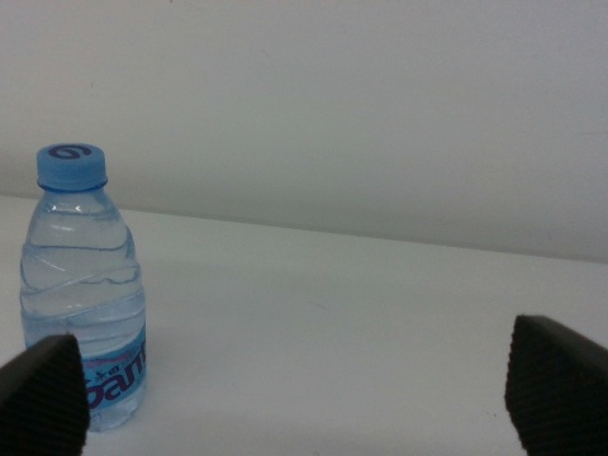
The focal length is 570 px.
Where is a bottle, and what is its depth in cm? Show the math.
Pixel: (82, 302)
Opposite edges: (22, 288), (142, 288)
Apparent size = 142 − 22 = 120 px
Actual size ≈ 6.1 cm
Depth = focal length × actual size / apparent size = 570 × 6.1 / 120 = 29.0 cm
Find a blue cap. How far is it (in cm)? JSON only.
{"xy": [71, 171], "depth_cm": 26.9}
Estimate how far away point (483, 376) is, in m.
0.413
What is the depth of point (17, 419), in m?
0.098
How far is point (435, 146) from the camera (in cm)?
59.8
